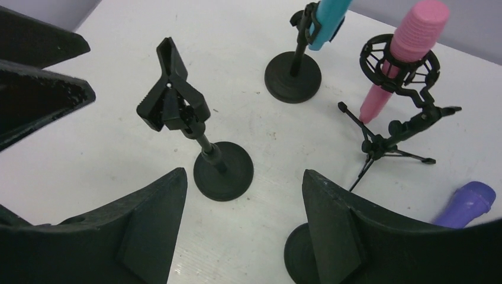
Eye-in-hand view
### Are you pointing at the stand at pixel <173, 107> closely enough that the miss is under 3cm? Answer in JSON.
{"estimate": false}

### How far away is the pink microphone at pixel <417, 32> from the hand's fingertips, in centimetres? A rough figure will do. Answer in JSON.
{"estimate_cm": 26}

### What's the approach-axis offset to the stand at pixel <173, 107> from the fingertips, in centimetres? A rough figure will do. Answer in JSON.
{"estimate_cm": 6}

